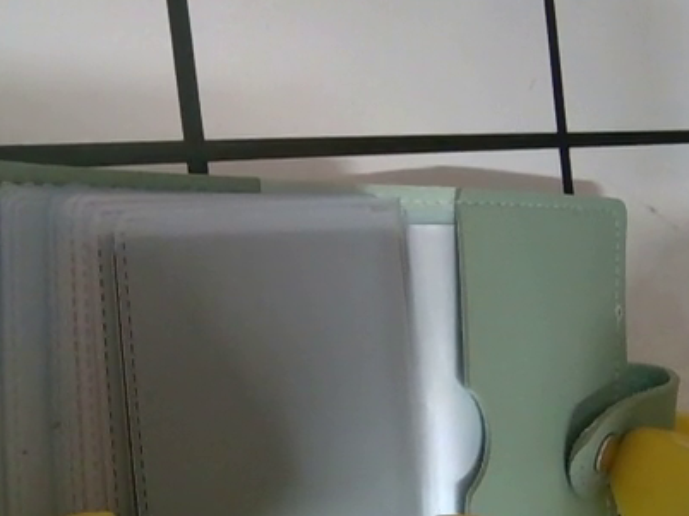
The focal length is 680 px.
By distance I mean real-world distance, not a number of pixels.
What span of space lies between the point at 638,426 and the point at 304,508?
0.097 metres

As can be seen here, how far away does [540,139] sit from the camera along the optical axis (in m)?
0.172

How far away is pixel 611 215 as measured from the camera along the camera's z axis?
0.185m

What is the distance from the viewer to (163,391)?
0.100 metres

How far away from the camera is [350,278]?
0.397ft

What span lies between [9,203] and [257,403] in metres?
0.049

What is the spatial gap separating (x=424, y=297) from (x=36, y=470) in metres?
0.081

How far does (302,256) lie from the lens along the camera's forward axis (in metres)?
0.115

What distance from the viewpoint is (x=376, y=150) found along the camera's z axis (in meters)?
0.142

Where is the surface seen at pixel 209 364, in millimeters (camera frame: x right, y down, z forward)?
(-21, 17, 105)

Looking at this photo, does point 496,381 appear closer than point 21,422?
No

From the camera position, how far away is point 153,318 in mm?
100

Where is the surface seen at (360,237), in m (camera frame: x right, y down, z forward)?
(0.003, -0.004, 0.122)

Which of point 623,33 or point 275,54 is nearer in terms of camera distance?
point 275,54

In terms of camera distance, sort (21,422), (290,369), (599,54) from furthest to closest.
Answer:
1. (599,54)
2. (290,369)
3. (21,422)

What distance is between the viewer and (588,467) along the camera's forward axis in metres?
0.167

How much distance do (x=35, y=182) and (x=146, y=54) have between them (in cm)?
3.0

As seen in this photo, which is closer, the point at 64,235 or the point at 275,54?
the point at 64,235

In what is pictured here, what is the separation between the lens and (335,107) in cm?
13.7

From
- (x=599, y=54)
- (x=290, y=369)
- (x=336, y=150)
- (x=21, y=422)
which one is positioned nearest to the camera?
(x=21, y=422)

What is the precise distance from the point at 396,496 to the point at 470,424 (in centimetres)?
2.9

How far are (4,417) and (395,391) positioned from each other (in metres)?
0.068

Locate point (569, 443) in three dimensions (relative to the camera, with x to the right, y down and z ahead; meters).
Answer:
(0.054, 0.045, 0.167)
